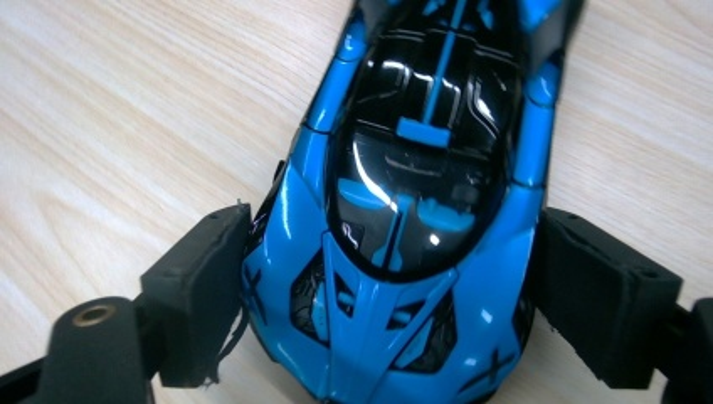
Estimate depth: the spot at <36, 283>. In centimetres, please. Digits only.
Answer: 11.7
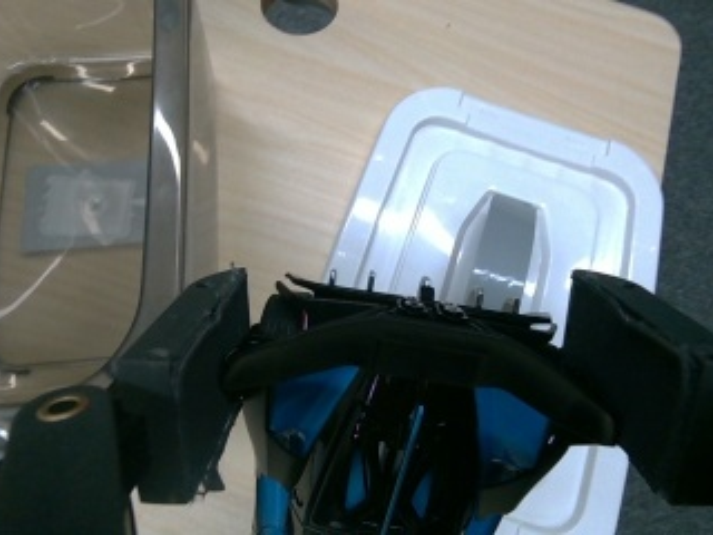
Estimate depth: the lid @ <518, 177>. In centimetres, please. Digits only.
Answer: 27.8
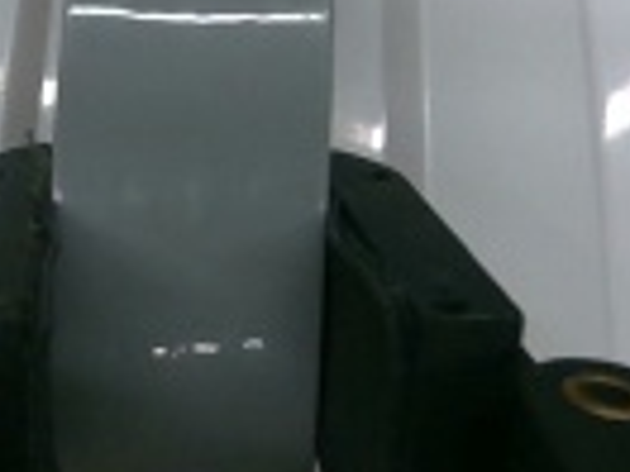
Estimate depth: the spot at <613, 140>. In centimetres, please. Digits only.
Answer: 15.1
